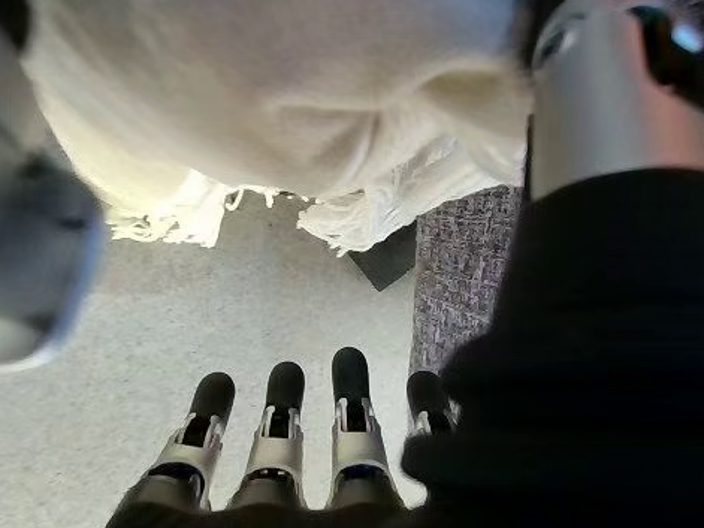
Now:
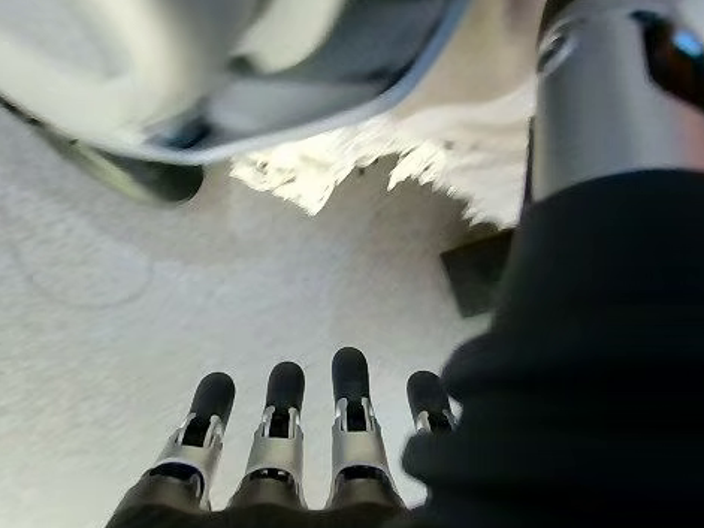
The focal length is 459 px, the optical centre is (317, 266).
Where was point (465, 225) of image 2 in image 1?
hidden
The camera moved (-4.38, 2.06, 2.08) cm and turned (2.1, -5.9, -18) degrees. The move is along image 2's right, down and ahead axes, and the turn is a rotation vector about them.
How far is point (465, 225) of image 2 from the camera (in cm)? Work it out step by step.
Match in image 1: hidden, so can't triangulate
Depth by eye ≈ 43.9 cm
